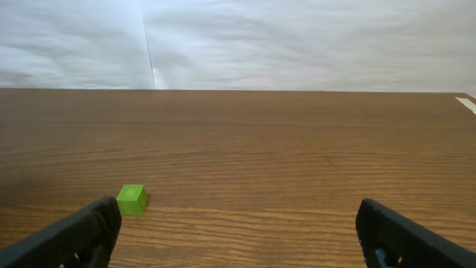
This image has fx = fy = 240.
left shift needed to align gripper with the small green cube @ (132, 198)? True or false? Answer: True
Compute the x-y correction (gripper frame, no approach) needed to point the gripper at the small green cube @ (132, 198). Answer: 127 mm to the left / 127 mm down
